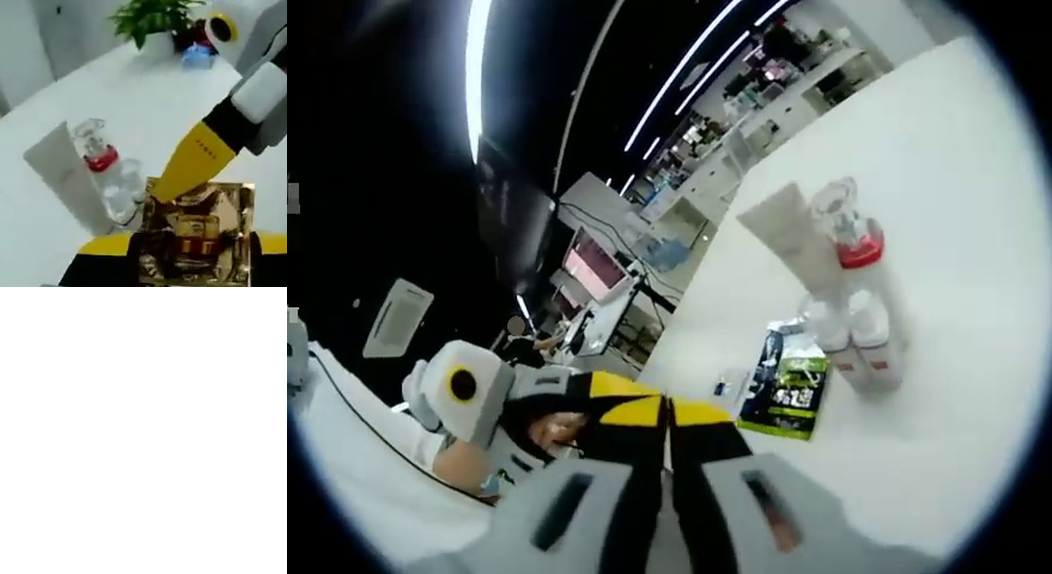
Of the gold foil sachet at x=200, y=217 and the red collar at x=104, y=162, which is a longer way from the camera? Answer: red collar
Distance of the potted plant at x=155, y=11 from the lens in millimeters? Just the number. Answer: 886
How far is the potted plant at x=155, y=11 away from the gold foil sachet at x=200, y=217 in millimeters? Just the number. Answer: 957
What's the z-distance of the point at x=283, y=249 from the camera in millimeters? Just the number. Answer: 78
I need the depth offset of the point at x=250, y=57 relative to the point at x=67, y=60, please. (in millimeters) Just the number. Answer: -3043
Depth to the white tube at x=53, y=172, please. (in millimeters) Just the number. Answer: 234
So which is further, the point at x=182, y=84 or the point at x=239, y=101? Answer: point at x=182, y=84
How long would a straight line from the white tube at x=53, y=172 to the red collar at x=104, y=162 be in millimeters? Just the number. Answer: 63
